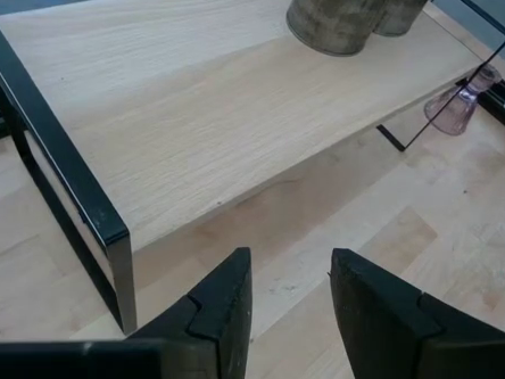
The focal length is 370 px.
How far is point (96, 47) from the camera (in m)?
0.253
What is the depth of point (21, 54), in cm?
23.4
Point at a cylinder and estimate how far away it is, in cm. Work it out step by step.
Position in the image: (336, 13)
Edges: (287, 21), (379, 21)
Apparent size = 379 - 287 = 92 px
Real size: about 7.6 cm
Distance = focal length * real size / apparent size = 370 * 7.6 / 92 = 30.6 cm
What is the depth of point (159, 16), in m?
0.288
